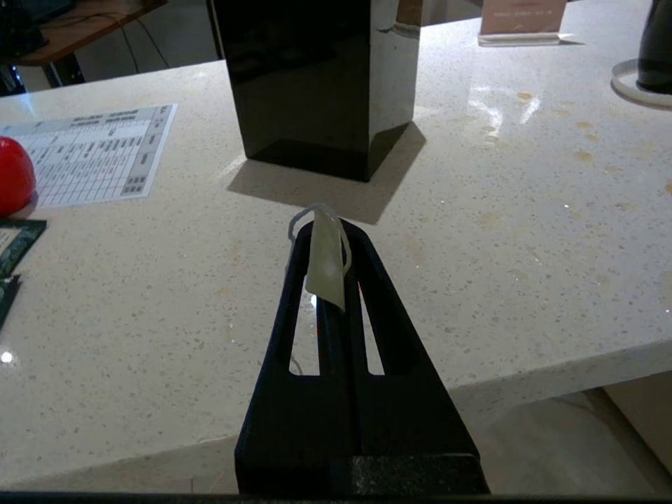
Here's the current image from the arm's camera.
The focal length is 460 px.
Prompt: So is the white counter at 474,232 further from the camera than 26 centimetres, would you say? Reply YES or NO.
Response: YES

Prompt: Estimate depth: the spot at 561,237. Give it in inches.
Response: 13 inches

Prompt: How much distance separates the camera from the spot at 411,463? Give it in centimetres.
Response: 7 centimetres

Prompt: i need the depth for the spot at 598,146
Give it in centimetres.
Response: 43 centimetres

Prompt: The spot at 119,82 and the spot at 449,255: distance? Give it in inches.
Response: 22 inches

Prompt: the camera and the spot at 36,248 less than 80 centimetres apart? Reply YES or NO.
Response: YES

